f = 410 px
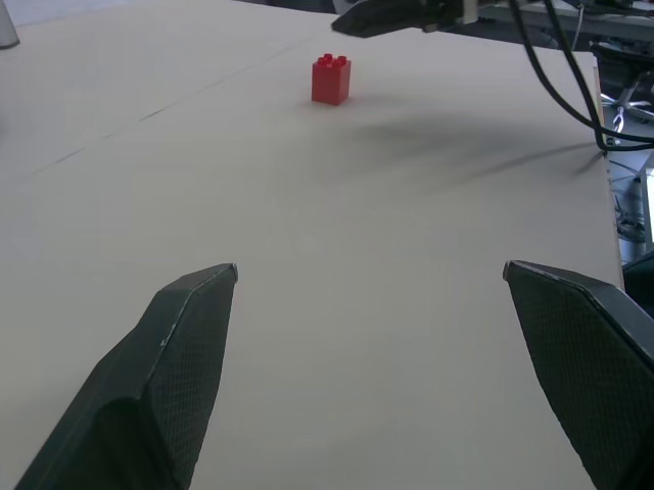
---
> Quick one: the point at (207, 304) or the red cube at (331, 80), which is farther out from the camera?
red cube at (331, 80)
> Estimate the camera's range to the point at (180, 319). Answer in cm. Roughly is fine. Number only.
7
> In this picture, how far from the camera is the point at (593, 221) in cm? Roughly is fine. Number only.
28
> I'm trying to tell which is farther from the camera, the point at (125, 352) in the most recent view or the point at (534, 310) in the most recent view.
point at (534, 310) in the most recent view
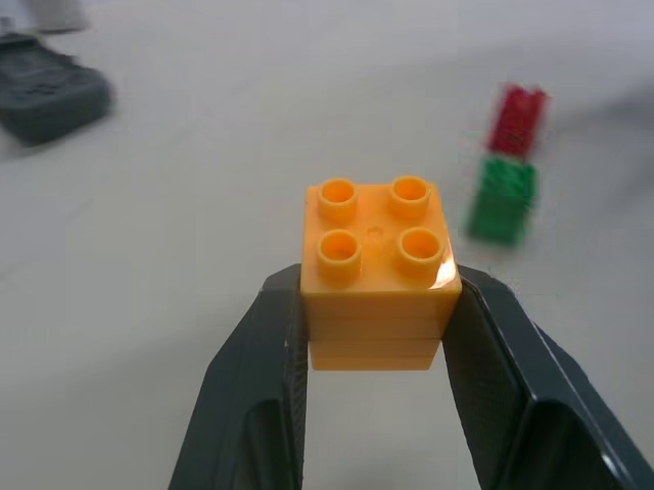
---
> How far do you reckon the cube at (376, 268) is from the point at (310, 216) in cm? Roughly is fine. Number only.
2
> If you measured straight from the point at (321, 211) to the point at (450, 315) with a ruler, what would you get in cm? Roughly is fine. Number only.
4
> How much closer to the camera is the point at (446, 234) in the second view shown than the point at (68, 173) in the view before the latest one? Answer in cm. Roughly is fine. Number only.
22
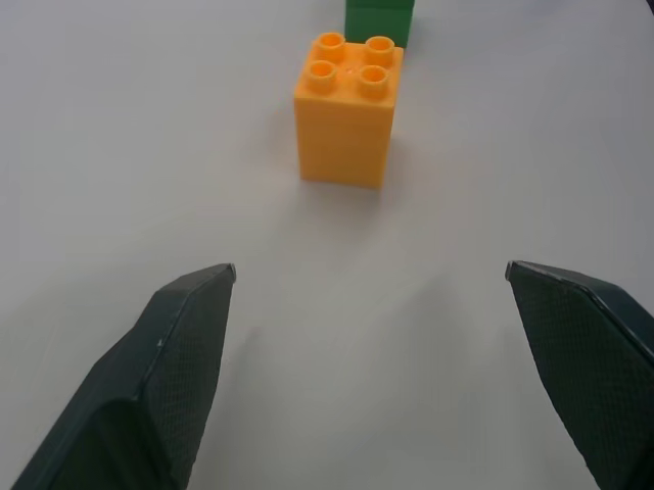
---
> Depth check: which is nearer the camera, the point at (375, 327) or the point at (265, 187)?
point at (375, 327)
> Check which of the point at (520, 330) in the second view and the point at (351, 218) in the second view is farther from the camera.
point at (351, 218) in the second view
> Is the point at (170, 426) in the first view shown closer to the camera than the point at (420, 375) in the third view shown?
Yes.
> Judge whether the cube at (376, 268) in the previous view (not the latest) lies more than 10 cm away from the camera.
No.
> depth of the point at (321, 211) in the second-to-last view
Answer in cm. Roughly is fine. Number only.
9
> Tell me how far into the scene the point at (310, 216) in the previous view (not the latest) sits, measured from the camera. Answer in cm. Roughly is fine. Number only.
9
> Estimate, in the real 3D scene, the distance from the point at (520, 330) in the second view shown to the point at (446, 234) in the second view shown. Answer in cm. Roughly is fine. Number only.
3
